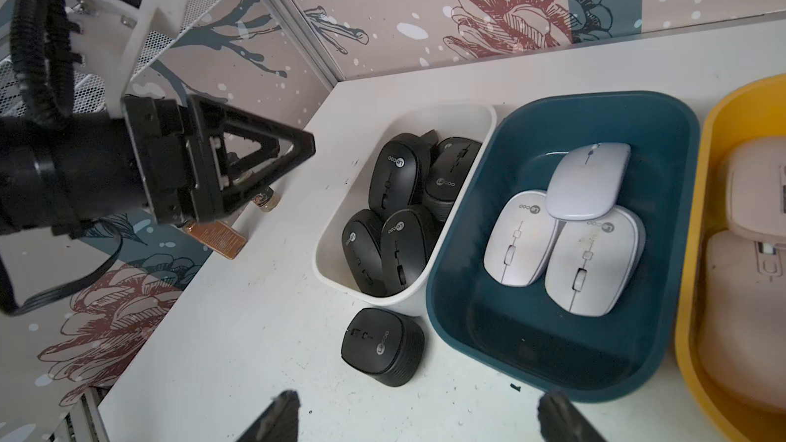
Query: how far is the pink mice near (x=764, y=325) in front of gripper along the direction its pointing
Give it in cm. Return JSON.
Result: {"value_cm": 8.6}
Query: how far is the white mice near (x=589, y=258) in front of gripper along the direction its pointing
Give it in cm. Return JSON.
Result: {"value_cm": 16.2}
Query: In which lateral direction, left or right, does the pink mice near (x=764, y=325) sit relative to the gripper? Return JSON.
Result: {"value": "right"}
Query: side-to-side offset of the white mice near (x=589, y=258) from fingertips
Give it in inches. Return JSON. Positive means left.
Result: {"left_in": -5.3}
